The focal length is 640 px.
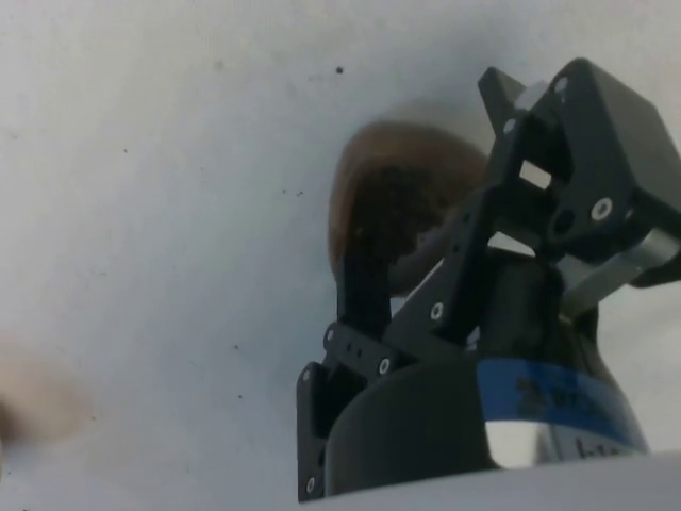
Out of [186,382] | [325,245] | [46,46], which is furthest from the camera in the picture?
[186,382]

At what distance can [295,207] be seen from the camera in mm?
306

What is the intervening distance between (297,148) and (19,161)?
125mm

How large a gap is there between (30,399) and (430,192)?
0.297 meters

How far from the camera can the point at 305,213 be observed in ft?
1.011

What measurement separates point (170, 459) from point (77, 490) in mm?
95

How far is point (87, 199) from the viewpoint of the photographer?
1.003ft

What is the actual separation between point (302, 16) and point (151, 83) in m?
0.068

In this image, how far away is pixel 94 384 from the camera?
1.340ft

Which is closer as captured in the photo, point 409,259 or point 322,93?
point 322,93

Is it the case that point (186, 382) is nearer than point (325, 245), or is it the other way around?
point (325, 245)

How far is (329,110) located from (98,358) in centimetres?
22.0

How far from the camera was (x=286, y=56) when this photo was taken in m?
0.254

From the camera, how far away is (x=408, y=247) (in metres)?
0.334

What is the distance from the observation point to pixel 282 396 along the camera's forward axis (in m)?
0.413

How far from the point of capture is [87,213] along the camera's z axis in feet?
1.021

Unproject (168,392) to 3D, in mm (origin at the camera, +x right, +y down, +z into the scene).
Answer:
(-111, 80, 413)

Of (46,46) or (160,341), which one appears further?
(160,341)

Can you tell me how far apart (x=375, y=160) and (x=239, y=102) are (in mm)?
62

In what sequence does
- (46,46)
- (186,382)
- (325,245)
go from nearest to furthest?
1. (46,46)
2. (325,245)
3. (186,382)

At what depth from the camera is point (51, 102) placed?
0.888 ft

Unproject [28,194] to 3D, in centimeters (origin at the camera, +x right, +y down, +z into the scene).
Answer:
(-14.6, -3.4, 30.4)

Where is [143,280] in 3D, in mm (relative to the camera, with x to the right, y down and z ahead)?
(-105, 7, 343)
